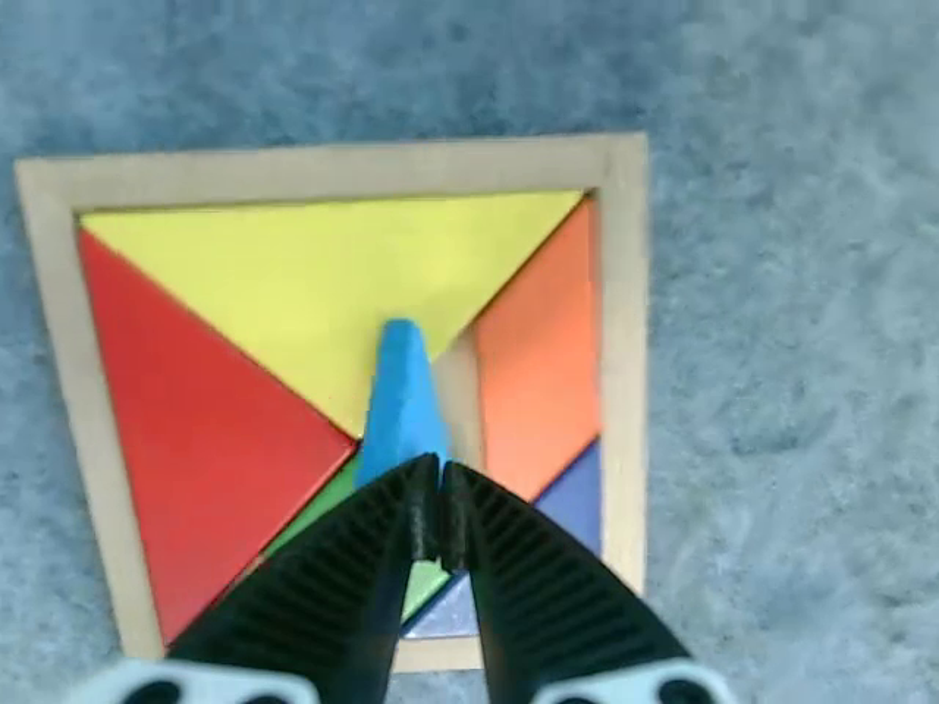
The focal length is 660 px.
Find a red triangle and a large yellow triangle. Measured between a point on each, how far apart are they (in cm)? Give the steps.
Red triangle: at (229, 453), depth ≈ 13.9 cm
Large yellow triangle: at (301, 282), depth ≈ 13.1 cm
Gap in the image plane ≈ 3.9 cm
Depth gap = 13.9 - 13.1 = 0.8 cm
Distance = √(gap in the image plane² + depth gap²) = √(3.9² + 0.8²) = 4.0 cm
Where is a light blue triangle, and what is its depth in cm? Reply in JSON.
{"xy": [405, 426], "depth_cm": 12.4}
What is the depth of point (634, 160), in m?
0.13
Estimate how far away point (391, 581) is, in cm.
9.8
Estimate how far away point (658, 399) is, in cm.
15.0
